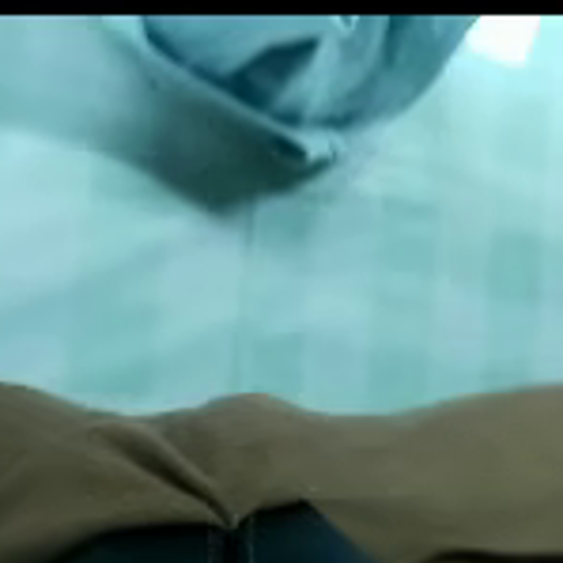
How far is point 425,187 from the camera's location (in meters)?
0.490

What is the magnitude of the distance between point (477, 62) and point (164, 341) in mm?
253

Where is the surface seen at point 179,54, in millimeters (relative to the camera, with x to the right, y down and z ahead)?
(-43, -95, 385)

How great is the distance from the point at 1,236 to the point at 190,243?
8.5 cm

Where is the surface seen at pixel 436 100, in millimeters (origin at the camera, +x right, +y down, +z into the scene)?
(83, -98, 503)

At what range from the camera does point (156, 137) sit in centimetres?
40.9

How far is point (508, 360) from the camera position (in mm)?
506

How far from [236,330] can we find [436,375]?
0.121m

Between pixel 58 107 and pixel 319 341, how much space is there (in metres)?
0.162

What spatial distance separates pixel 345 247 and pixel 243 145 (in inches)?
2.85

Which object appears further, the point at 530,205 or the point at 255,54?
the point at 530,205

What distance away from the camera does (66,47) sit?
1.286 feet

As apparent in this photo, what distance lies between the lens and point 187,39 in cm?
37.9

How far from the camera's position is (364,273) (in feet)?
1.511

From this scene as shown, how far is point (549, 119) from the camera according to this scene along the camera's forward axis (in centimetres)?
54.9

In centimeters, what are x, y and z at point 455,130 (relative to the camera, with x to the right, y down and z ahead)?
(9.5, -8.2, 50.7)

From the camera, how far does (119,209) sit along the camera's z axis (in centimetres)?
39.4

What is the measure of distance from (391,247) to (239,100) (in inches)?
4.78

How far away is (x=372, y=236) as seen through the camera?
46.7 cm
